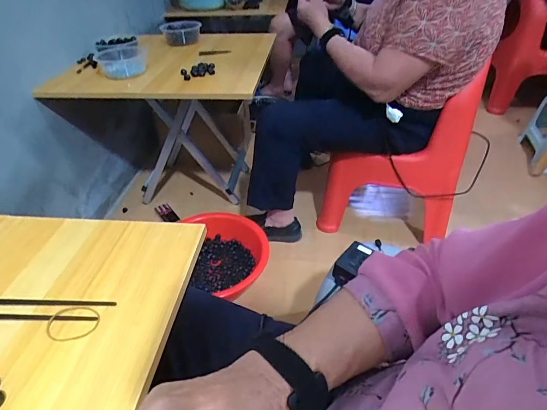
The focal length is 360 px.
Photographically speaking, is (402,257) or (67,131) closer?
(402,257)

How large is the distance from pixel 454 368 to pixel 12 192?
1.056m

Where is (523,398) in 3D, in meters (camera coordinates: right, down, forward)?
(0.123, 0.095, 0.176)

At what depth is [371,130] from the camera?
987 millimetres

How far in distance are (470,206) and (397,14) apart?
0.938m

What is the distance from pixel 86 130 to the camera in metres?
1.449

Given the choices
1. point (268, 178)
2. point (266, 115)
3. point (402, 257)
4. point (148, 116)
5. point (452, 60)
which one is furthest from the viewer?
point (148, 116)

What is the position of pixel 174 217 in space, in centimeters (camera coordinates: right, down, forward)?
(-37.5, 4.7, 135.9)

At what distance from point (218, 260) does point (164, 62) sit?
657 millimetres

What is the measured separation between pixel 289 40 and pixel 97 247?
1815mm

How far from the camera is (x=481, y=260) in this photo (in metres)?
0.276

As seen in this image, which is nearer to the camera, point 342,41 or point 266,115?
point 342,41

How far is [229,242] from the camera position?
1.164m

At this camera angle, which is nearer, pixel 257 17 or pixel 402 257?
pixel 402 257

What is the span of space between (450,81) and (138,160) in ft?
4.287

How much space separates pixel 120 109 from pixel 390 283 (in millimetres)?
1337

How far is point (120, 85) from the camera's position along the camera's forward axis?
1.083 m

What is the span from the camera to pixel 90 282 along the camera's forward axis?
1.382ft

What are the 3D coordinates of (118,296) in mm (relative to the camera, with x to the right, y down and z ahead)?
(-177, 104, 410)

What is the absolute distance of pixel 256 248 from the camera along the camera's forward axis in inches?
43.49

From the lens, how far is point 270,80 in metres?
2.156

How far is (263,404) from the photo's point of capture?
0.247 metres

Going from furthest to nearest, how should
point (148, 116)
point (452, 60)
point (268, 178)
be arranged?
point (148, 116)
point (268, 178)
point (452, 60)
